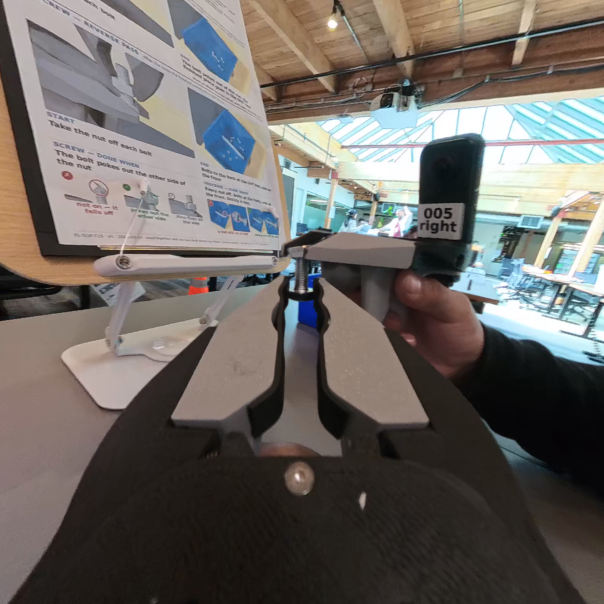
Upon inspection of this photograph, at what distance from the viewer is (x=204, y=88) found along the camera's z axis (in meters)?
0.317

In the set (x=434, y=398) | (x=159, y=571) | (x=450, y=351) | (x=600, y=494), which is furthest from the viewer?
(x=600, y=494)

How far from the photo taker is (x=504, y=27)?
2.831 meters

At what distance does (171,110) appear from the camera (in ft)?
0.918

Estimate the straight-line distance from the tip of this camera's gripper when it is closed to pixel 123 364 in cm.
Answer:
29.5

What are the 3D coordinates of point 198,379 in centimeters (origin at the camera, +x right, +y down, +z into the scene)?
(-3.0, 2.3, 7.4)

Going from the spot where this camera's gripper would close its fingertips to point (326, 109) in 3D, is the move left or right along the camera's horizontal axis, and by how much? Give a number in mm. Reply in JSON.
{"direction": "right", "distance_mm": 422}

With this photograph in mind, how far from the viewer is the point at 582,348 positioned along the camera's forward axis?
10.276 ft

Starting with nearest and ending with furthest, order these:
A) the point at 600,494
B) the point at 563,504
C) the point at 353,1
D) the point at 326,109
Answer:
the point at 563,504 → the point at 600,494 → the point at 353,1 → the point at 326,109

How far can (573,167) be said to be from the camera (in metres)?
4.801

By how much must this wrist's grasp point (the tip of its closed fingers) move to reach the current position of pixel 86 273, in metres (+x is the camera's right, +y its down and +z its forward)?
(-0.178, -0.009, 0.058)

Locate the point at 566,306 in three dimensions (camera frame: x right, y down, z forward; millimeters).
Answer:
(4370, 75, 4188)

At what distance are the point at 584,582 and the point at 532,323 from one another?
5.122 meters

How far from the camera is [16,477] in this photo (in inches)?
7.21

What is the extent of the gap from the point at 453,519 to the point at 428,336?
7.19 inches

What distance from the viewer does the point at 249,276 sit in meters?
3.665

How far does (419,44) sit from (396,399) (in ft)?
15.973

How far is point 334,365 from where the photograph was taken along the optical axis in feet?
0.259

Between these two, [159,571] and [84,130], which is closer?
[159,571]

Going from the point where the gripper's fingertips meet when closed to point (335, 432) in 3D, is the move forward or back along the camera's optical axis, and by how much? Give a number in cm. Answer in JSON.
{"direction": "back", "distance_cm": 7.7}

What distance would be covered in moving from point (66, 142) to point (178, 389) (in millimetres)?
257

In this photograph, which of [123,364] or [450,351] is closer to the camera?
[450,351]

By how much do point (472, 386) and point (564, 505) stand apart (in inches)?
5.58

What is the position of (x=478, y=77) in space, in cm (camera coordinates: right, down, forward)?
(229.6, -291.2, 328.8)

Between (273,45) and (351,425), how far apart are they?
17.147ft

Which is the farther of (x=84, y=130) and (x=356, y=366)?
(x=84, y=130)

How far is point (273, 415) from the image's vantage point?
2.96 inches
